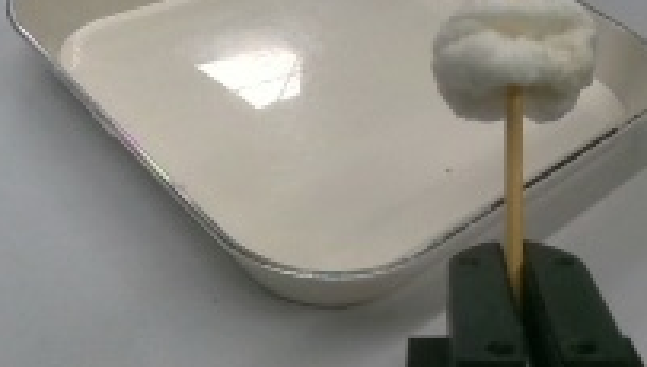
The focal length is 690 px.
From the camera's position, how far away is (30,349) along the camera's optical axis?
0.485ft

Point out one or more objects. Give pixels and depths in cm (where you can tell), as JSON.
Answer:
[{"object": "wooden skewer", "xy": [514, 180]}, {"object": "white marshmallow", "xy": [514, 55], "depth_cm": 8.2}]

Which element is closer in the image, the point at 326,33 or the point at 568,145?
the point at 568,145

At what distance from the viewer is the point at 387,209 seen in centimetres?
17.7

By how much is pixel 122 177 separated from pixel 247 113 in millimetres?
39

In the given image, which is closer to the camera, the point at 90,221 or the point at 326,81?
the point at 90,221

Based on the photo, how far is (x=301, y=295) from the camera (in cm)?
14.9

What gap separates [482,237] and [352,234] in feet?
0.10

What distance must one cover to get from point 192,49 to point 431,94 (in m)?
0.07

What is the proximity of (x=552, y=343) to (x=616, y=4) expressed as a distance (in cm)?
23.5

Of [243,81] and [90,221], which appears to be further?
[243,81]

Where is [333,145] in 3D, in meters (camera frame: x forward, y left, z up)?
(0.195, -0.003, 0.010)

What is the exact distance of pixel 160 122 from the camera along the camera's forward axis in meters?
0.20

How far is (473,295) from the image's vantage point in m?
0.09

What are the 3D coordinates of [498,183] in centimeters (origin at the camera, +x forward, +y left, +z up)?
(18.6, -4.8, 0.0)

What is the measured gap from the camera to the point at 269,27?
23.8 cm

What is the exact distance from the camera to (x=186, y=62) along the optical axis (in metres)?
0.22

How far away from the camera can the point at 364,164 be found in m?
0.19
